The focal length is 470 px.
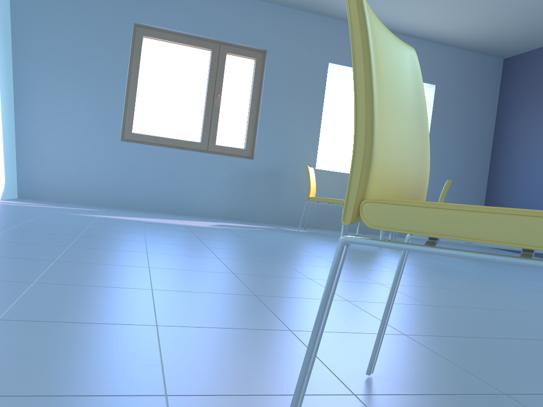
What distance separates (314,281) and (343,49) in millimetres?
4215

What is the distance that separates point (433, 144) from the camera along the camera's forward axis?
6023mm

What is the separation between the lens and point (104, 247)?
2.28 m

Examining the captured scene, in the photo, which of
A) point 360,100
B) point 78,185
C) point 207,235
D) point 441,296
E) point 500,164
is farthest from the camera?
point 500,164

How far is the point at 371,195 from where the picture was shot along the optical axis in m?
0.70

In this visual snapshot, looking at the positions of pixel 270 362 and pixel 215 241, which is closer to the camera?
pixel 270 362

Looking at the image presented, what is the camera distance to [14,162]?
465cm

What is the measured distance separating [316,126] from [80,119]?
260 centimetres

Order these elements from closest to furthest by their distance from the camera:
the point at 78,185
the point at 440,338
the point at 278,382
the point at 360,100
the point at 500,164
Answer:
the point at 360,100
the point at 278,382
the point at 440,338
the point at 78,185
the point at 500,164

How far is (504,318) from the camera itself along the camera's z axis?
5.78 ft

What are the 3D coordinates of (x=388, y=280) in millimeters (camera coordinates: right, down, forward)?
(589, 384, 2356)

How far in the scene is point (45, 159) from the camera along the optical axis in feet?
15.7

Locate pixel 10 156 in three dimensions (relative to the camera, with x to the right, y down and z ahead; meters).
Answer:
(-2.51, -0.46, 4.52)

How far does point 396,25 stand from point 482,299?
427 cm

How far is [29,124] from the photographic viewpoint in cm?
473

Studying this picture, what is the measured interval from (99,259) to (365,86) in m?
1.60

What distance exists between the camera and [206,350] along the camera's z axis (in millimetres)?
1036

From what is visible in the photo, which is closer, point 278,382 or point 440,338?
point 278,382

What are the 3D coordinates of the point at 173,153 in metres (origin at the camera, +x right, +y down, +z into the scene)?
(-1.07, -0.55, 5.13)

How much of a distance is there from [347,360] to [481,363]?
0.37m

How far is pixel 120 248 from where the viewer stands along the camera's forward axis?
7.63 ft

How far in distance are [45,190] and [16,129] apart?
0.67 meters

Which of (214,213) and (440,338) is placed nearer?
(440,338)
